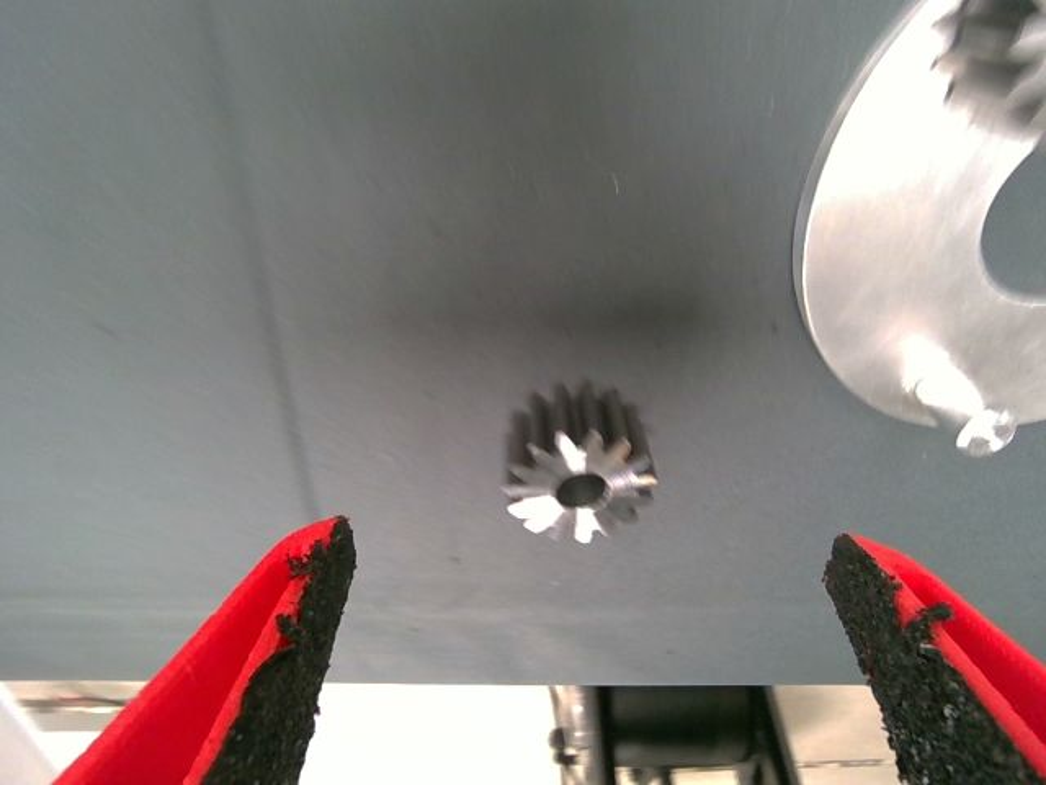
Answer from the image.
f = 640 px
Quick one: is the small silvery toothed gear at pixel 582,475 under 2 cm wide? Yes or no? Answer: no
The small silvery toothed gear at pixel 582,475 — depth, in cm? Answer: 17.3 cm
